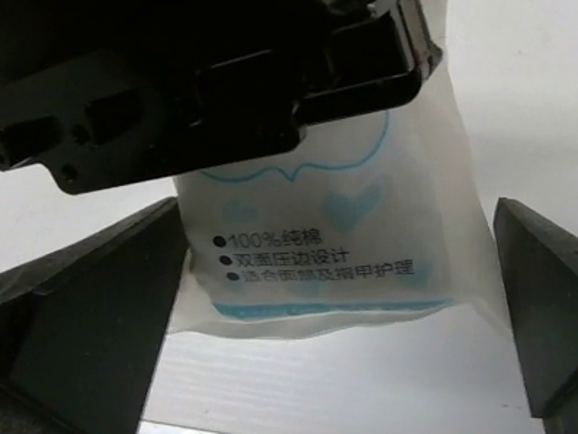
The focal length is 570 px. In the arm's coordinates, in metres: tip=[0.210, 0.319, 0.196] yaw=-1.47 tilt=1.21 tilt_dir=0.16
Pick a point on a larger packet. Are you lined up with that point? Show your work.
Larger packet: pixel (356, 228)
Where the gripper would land if it went straight down: (339, 214)
Offset right in the picture ≈ 0.008 m
Offset up in the picture ≈ -0.008 m
Picture right, in the arm's axes = (cos(yaw), sin(yaw)) = (cos(-1.47), sin(-1.47)) = (0.101, -0.995)
Picture up, in the arm's axes = (-sin(yaw), cos(yaw)) = (0.995, 0.101)
Move = offset right · picture right + offset up · picture up = 0.008 · (0.101, -0.995) + (-0.008) · (0.995, 0.101) = (-0.007, -0.009) m
Goal = tip + move = (0.210, 0.319) + (-0.007, -0.009) = (0.203, 0.310) m
Distance to move = √((-0.007)² + (-0.009)²) = 0.011 m
Lined up (within 0.02 m)? 0.011 < 0.02, so yes
